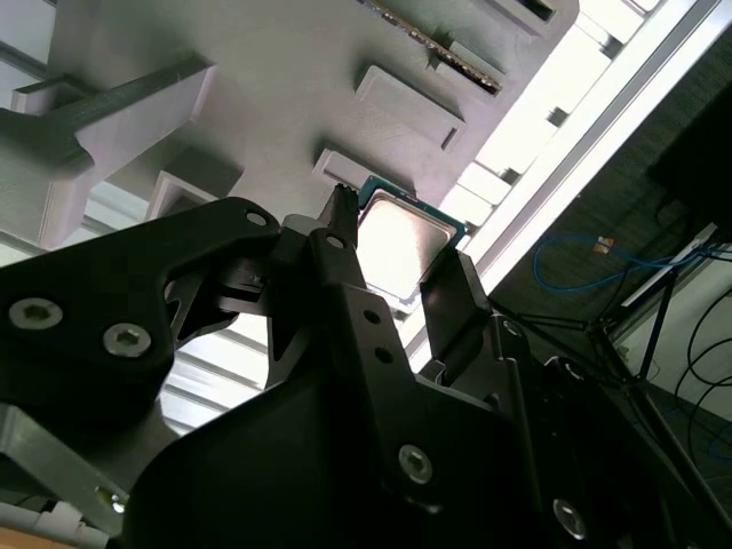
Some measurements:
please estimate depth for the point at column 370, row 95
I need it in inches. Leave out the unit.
9
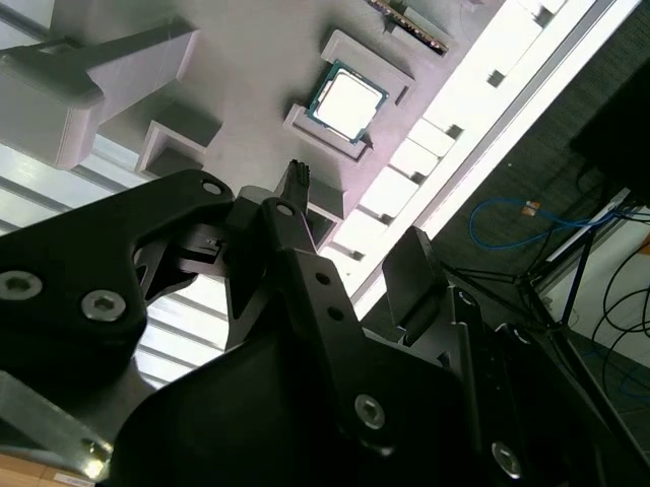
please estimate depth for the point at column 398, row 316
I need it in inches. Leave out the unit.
5
